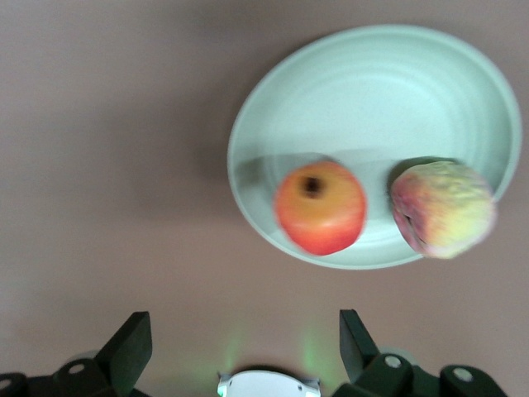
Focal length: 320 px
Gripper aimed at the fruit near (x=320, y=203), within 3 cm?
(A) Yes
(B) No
(B)
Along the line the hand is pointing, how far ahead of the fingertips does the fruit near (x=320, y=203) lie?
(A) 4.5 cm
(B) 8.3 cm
(B)
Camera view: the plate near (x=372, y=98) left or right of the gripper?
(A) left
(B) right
(B)
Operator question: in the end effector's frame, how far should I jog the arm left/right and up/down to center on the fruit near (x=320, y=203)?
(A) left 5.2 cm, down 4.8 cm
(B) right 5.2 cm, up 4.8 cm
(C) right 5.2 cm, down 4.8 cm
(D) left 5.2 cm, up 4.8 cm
(B)
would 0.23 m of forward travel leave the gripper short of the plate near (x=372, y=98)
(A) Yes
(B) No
(B)
